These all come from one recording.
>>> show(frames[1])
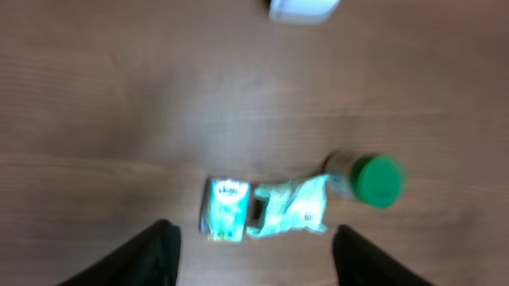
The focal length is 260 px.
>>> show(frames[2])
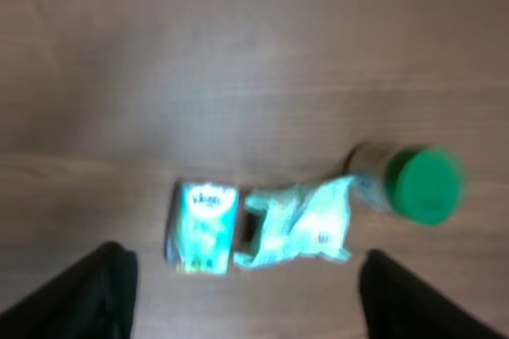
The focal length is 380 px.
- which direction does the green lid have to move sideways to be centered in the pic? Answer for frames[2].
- left
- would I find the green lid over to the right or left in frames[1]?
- right
